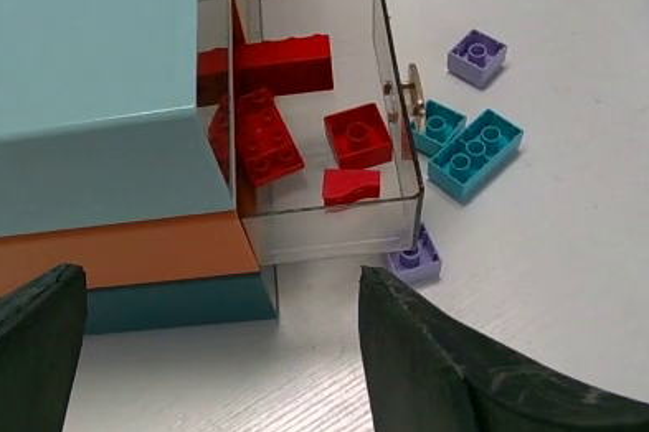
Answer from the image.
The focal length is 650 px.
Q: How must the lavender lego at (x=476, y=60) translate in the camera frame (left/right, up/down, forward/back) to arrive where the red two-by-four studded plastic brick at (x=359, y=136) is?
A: left by 11.1 centimetres, then down by 7.1 centimetres, then back by 11.2 centimetres
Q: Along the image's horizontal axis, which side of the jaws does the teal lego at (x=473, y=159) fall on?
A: right
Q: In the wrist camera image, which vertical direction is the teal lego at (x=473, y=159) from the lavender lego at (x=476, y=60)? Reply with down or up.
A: down
